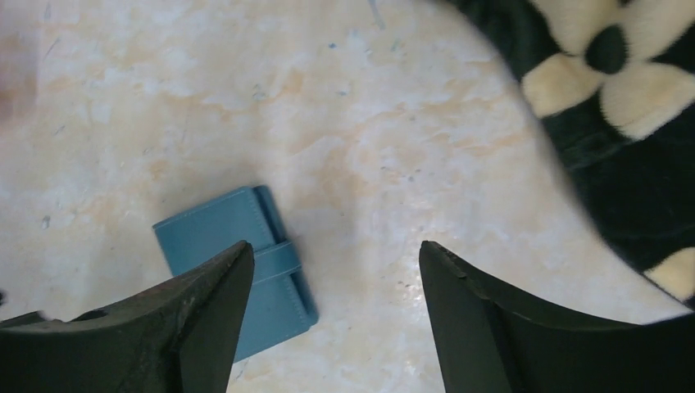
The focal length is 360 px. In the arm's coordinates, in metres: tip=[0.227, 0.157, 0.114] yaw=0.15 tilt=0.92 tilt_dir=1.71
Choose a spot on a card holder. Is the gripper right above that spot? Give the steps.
Card holder: pixel (238, 217)
Where the gripper would land: (338, 234)
Gap right in the picture ≈ -0.065 m
Gap up in the picture ≈ 0.012 m
Picture right, in the arm's axes = (cos(yaw), sin(yaw)) = (cos(0.15), sin(0.15)) = (0.989, 0.149)
Picture up, in the arm's axes = (-sin(yaw), cos(yaw)) = (-0.149, 0.989)
Move = gap right × picture right + gap up × picture up = -0.065 × (0.989, 0.149) + 0.012 × (-0.149, 0.989) = (-0.066, 0.002) m
Target = tip + move = (0.227, 0.157) + (-0.066, 0.002) = (0.161, 0.159) m
Length of the move = √((-0.066)² + 0.002²) = 0.066 m
Lined up (within 0.02 m)? 0.066 ≥ 0.02, so no
